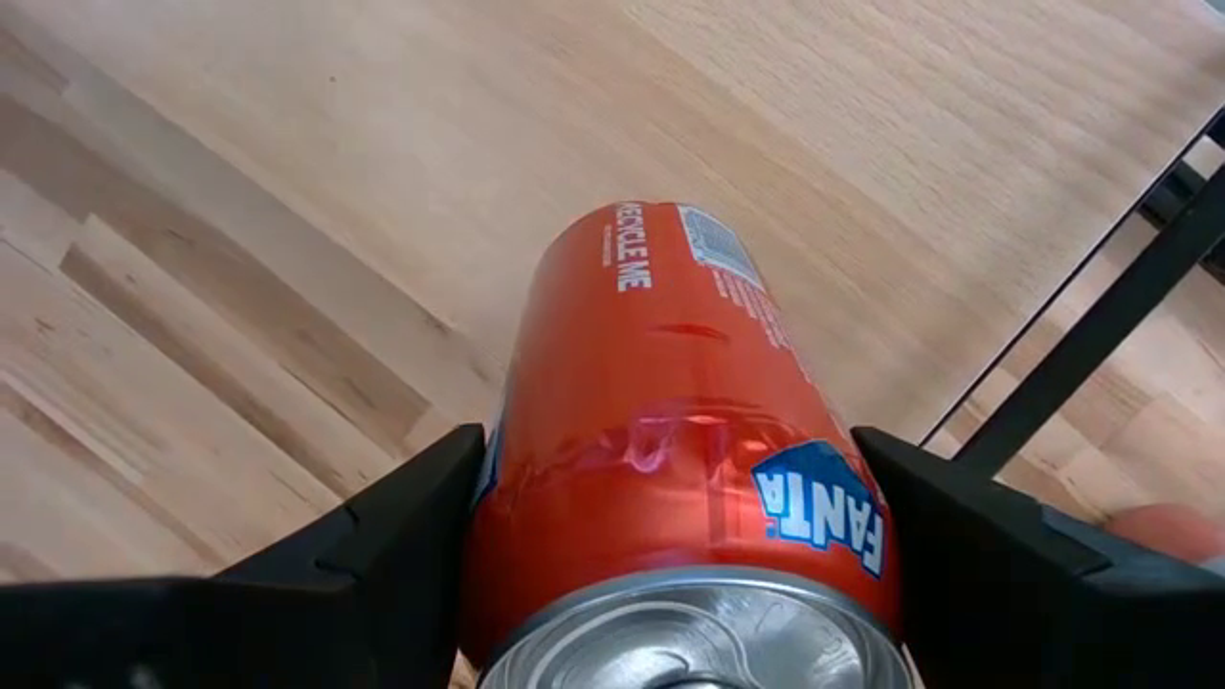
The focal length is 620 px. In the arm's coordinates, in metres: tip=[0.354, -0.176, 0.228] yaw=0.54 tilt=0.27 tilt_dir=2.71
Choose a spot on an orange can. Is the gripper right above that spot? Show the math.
Orange can: at (670, 481)
Going straight down, the gripper lands at: (685, 450)
Error right in the image ≈ 0.001 m
Error up in the image ≈ 0.008 m (measured in the arm's xy plane; from this camera angle, the point appears below the landing spot)
Image right, in the arm's axes = (cos(yaw), sin(yaw)) = (cos(0.54), sin(0.54)) = (0.858, 0.514)
Image up, in the arm's axes = (-sin(yaw), cos(yaw)) = (-0.514, 0.858)
Move = error right × image right + error up × image up = 0.001 × (0.858, 0.514) + 0.008 × (-0.514, 0.858) = (-0.003, 0.007) m
New position = tip + move = (0.354, -0.176) + (-0.003, 0.007) = (0.351, -0.169) m
Distance to move = √((-0.003)² + 0.007²) = 0.008 m
Lined up (within 0.02 m)? 0.008 < 0.02, so yes
